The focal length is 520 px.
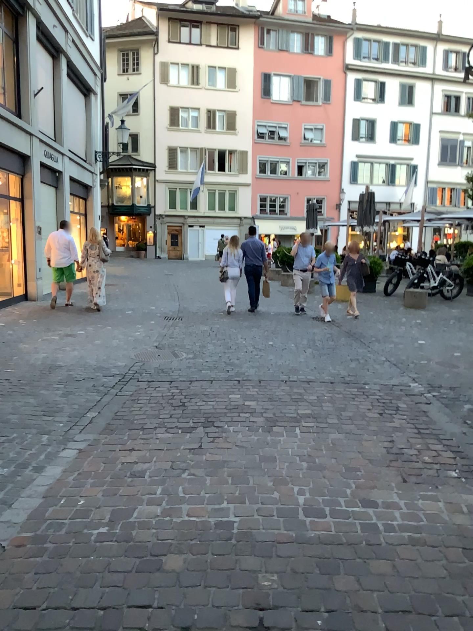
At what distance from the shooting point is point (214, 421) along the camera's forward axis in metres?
4.03

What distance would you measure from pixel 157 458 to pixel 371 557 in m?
1.53

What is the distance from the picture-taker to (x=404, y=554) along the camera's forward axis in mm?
2254

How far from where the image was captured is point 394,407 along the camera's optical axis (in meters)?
4.42

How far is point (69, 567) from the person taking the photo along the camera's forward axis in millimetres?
2195

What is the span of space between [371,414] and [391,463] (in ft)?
3.32

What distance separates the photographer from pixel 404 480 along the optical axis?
298 centimetres

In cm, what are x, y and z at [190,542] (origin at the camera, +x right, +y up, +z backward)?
(-21, -105, -234)

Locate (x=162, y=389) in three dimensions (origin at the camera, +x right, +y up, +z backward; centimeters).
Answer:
(-69, -76, -491)

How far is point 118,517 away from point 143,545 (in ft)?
0.98

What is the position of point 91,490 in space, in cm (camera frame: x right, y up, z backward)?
(-80, -101, -288)

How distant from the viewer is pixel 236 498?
2.76 meters

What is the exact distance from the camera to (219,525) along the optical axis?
2.48m

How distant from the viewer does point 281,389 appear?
192 inches

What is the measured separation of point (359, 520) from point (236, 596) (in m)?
0.82

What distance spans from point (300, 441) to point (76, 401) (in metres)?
2.04

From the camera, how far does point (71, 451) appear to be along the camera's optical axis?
3445mm
